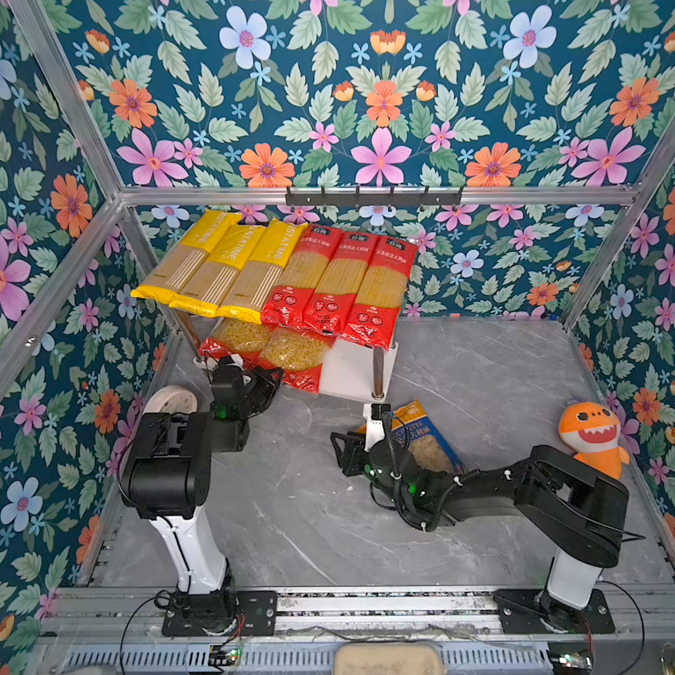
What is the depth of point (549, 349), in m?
1.159
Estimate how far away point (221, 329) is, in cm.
105.4
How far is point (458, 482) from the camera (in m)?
0.614
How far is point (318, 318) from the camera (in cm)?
73.0
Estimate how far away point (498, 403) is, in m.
1.049
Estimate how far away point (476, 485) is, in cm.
58.7
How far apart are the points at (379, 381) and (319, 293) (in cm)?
27.6
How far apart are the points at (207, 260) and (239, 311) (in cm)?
17.1
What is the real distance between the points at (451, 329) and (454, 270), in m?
0.175
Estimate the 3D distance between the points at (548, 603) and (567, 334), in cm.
83.4
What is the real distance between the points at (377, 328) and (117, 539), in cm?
70.3
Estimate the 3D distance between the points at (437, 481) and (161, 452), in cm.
42.7
